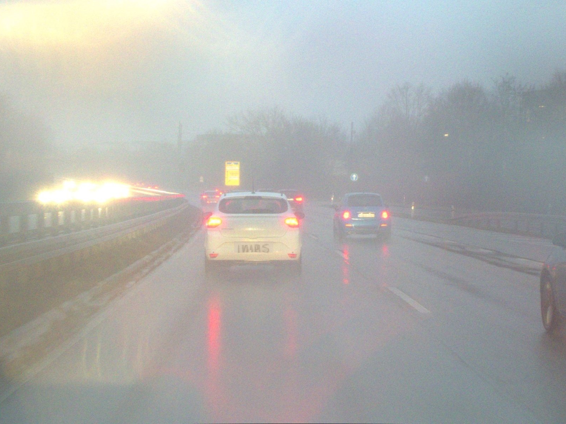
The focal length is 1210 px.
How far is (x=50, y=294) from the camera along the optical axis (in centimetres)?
1645

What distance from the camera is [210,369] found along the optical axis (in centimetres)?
2009

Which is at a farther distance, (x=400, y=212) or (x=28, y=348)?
(x=400, y=212)

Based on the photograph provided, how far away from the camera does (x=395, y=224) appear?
36.3m

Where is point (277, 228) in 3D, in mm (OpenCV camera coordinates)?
(-95, 271, 20260)

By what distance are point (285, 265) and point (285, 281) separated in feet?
0.89

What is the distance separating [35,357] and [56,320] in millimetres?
2524

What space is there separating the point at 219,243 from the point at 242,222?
528mm

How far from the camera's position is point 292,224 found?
20275 millimetres

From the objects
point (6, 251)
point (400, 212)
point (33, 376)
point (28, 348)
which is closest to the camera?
point (33, 376)

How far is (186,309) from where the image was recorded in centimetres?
2026

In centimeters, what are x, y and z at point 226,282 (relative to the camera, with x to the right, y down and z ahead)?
(-94, 117, 2016)

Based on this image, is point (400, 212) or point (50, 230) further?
point (400, 212)

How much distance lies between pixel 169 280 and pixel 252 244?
1499 mm

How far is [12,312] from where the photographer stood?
14000 millimetres

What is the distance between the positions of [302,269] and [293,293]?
17.0 inches

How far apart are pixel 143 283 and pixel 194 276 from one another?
0.85 metres

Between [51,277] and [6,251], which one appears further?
[51,277]

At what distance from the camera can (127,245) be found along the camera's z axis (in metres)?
29.3

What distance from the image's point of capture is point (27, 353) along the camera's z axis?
36.9 feet

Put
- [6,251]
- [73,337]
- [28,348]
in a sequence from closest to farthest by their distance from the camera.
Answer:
1. [28,348]
2. [73,337]
3. [6,251]

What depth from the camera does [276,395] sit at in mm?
20158

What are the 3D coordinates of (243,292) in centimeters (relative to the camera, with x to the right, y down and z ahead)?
(-66, 133, 2020)
